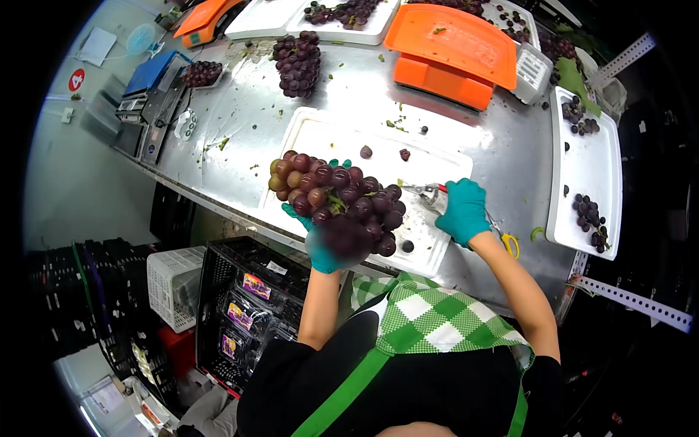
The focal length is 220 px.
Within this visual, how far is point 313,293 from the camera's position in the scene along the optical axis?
0.37 m

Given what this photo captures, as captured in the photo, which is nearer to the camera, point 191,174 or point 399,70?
point 399,70

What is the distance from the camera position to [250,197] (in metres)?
0.54

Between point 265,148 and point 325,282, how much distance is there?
15.50 inches

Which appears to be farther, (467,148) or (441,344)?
(467,148)

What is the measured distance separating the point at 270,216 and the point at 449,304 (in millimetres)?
466

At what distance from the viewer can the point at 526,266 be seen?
1.540ft

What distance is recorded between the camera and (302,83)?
17.12 inches

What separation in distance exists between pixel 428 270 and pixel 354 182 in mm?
254

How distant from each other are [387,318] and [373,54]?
0.64m

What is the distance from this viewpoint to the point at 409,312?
21.5cm

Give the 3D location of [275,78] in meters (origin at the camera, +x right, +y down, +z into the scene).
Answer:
(-0.267, -0.434, 0.523)

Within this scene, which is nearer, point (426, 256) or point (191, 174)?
point (426, 256)

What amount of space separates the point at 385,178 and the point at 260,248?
0.51 meters

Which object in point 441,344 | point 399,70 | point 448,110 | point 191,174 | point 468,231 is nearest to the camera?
point 441,344

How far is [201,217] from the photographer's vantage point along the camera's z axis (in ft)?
5.25

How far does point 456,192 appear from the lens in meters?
0.37

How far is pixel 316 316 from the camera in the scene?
35.7 cm

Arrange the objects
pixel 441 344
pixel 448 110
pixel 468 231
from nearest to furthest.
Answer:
pixel 441 344
pixel 468 231
pixel 448 110

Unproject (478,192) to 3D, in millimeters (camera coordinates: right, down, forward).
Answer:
(202, -57, 360)

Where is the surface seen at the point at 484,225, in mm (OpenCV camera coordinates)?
(197, 3, 330)

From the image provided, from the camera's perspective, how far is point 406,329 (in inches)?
7.76

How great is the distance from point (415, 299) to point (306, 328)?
22.0 centimetres
